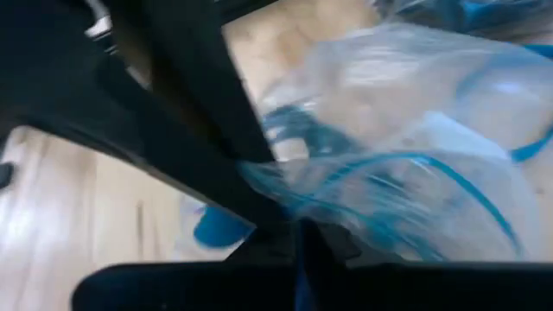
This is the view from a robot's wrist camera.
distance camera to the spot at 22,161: 26.2 centimeters.
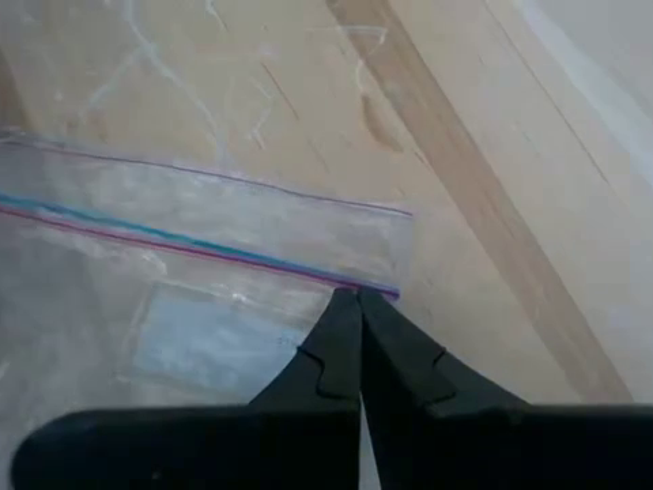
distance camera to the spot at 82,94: 14.5 centimeters.
